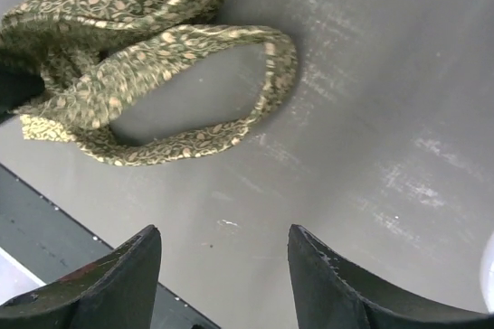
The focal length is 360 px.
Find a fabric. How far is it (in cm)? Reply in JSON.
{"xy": [87, 10], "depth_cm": 19.8}
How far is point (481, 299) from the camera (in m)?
0.218
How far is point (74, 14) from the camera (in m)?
0.199
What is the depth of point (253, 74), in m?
0.226
